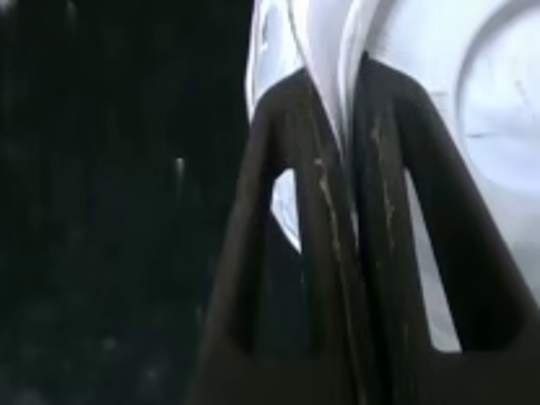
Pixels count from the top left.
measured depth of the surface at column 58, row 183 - 19.7 cm
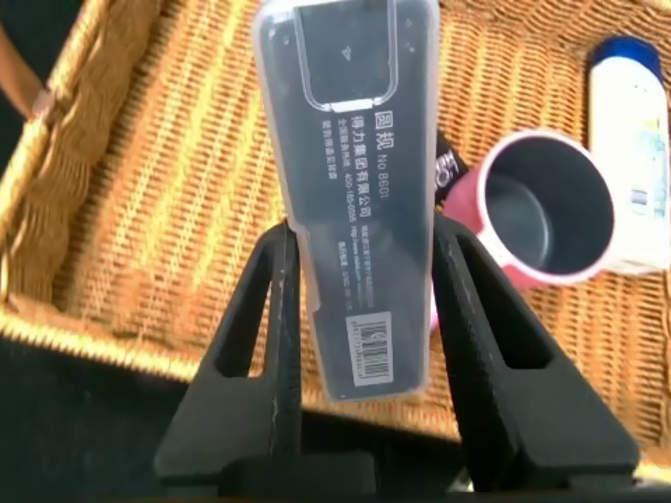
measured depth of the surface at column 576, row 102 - 34.8 cm
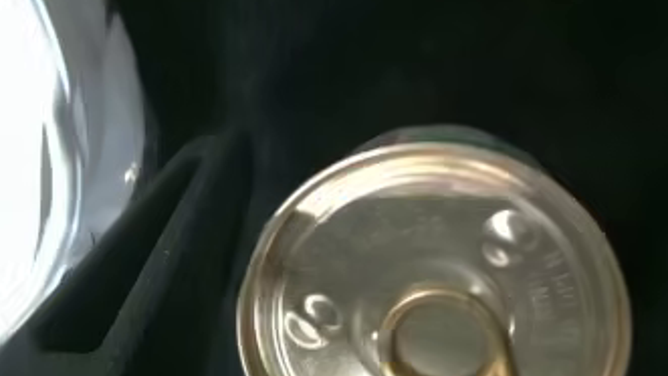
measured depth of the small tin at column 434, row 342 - 11.0 cm
